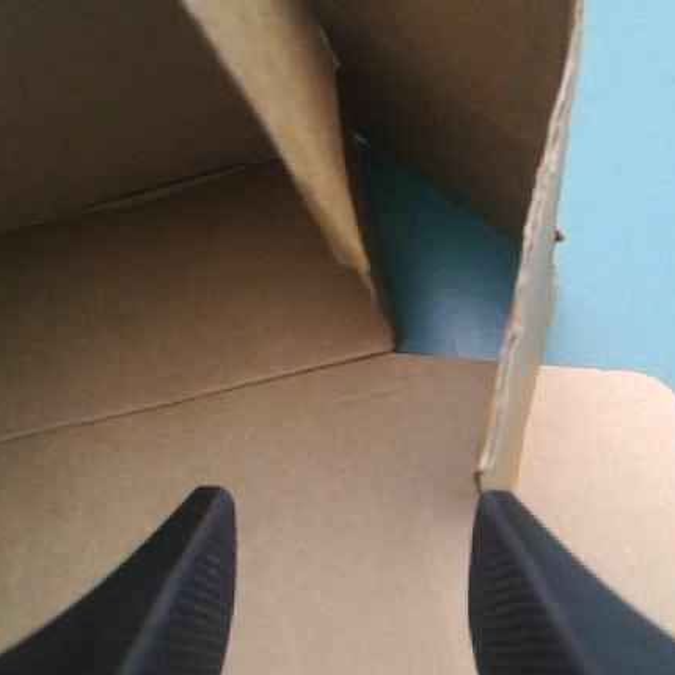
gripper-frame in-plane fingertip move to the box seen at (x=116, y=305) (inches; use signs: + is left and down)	+3.9, +1.2
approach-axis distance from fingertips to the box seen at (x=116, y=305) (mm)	210
